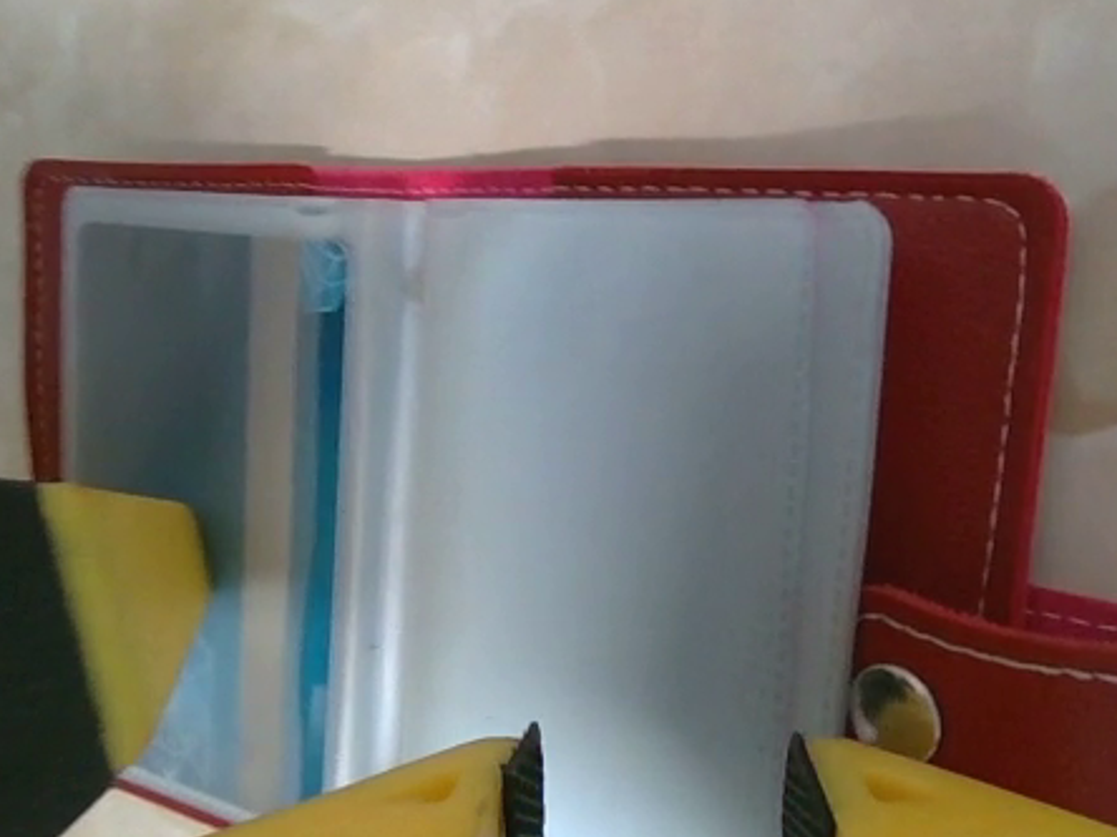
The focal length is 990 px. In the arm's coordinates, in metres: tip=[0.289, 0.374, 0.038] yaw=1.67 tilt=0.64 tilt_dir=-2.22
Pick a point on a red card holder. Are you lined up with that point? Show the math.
Red card holder: at (1055, 689)
Where the gripper would land if lowered vertically: (743, 726)
Gap right in the image ≈ 0.033 m
Gap up in the image ≈ 0.010 m
Image right, in the arm's axes = (cos(yaw), sin(yaw)) = (cos(1.67), sin(1.67)) = (-0.099, 0.995)
Image up, in the arm's axes = (-sin(yaw), cos(yaw)) = (-0.995, -0.099)
Move = gap right × image right + gap up × image up = 0.033 × (-0.099, 0.995) + 0.010 × (-0.995, -0.099) = (-0.013, 0.032) m
New position = tip + move = (0.289, 0.374) + (-0.013, 0.032) = (0.276, 0.406) m
Length of the move = √((-0.013)² + 0.032²) = 0.035 m
Lined up (within 0.02 m)? 0.035 ≥ 0.02, so no
